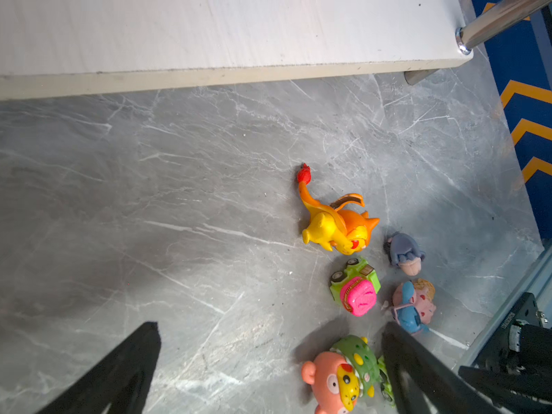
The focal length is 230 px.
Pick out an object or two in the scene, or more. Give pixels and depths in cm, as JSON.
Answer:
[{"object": "orange dragon", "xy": [337, 226], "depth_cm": 19.6}]

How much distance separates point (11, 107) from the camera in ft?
0.445

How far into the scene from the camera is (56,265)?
138 millimetres

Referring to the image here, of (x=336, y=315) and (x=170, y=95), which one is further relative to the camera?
(x=336, y=315)

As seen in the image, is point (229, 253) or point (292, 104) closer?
point (229, 253)

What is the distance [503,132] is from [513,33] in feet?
0.708

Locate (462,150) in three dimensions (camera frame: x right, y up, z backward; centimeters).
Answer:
(30.2, 8.7, -38.1)

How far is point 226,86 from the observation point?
202 mm

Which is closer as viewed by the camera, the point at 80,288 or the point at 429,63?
the point at 80,288

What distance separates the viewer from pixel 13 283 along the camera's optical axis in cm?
12.9

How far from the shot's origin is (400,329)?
0.089m

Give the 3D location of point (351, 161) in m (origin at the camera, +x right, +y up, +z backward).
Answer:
(0.084, 0.048, -0.262)

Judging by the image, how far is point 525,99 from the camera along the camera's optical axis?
507 mm

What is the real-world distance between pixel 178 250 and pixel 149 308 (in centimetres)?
4.0

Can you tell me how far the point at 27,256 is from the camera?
133 millimetres

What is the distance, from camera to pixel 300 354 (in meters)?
0.207

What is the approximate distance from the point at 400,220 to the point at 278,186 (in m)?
0.173

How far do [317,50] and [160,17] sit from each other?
0.104 m
